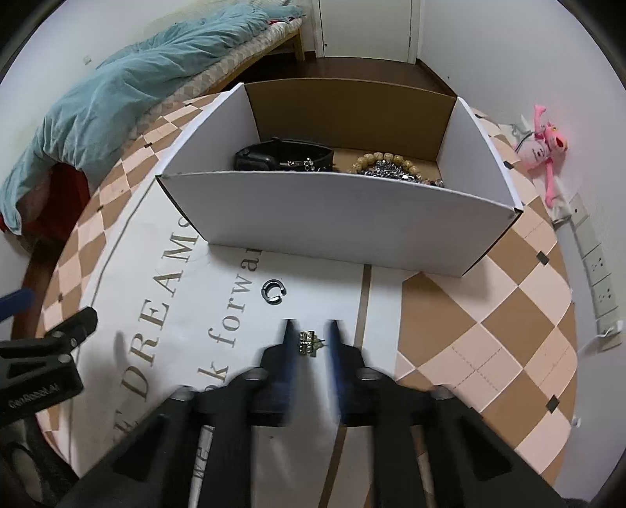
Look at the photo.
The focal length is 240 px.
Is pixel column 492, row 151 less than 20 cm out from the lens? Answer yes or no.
Yes.
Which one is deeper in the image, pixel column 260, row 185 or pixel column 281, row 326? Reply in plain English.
Pixel column 281, row 326, by depth.
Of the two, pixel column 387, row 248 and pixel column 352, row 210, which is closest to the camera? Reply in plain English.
The closer one is pixel column 352, row 210.
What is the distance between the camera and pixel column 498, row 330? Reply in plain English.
Roughly 11.6 cm.
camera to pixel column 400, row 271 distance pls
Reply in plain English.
Approximately 14.2 cm.
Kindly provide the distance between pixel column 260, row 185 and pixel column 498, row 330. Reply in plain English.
approx 16.2 cm
